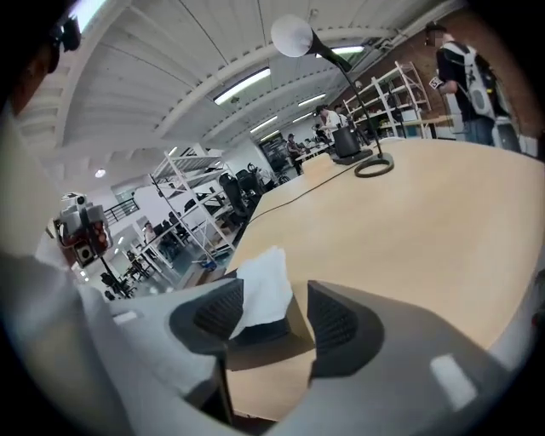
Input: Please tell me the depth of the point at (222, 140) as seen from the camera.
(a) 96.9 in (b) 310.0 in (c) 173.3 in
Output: (c) 173.3 in
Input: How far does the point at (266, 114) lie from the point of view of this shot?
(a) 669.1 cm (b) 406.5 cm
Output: (b) 406.5 cm
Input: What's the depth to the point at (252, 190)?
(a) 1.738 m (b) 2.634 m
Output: (b) 2.634 m
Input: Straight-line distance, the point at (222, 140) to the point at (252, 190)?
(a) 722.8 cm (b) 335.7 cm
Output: (b) 335.7 cm
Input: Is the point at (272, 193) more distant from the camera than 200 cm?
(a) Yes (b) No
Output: (b) No
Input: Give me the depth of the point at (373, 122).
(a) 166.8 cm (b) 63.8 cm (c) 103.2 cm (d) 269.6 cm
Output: (d) 269.6 cm
